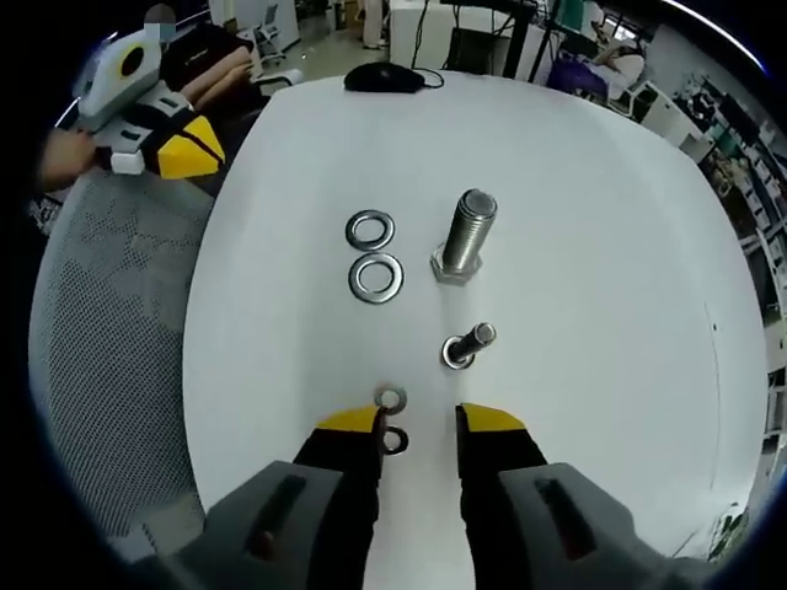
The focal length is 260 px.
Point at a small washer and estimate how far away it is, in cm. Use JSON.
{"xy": [364, 215], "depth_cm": 18.7}
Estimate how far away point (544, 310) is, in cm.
16.5
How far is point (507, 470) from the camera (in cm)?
6.1
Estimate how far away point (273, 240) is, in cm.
17.9
